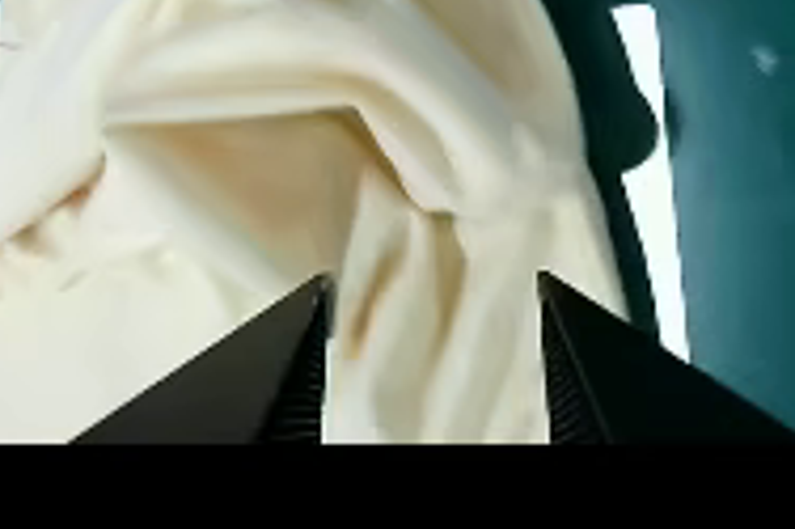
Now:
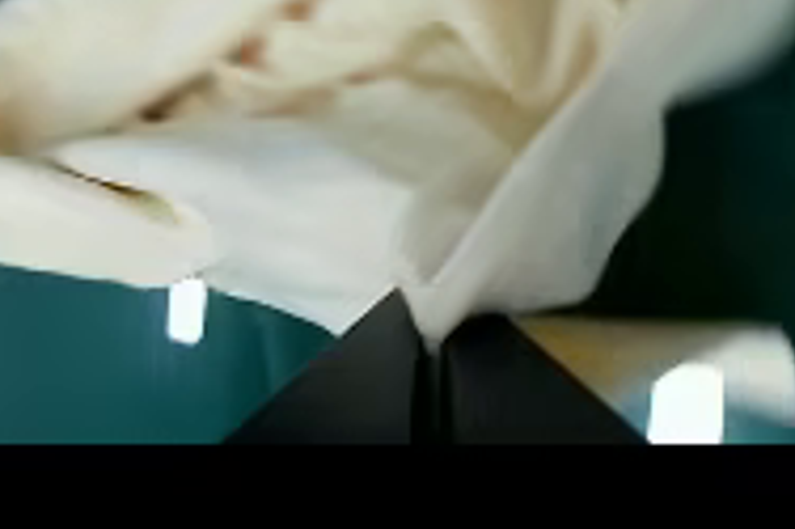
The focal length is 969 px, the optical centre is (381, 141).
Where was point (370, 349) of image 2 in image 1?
on the gripper
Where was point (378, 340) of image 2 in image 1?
on the gripper
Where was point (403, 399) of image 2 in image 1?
on the gripper
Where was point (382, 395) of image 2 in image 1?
on the gripper
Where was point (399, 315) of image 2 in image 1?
on the gripper
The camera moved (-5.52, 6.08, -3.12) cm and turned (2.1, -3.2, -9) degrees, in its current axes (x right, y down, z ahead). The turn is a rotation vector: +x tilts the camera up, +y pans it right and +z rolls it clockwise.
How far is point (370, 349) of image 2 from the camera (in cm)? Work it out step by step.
In image 1: it moves with the camera, so can't triangulate
Depth ≈ 13.2 cm
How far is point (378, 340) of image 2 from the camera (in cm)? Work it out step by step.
In image 1: it moves with the camera, so can't triangulate
Depth ≈ 13.5 cm
